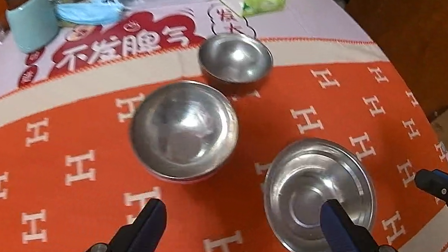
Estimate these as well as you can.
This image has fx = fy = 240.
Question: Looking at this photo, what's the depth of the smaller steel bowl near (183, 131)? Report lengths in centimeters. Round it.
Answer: I'd say 28 centimeters.

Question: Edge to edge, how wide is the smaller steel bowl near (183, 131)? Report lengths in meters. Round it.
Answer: That'd be about 0.12 meters.

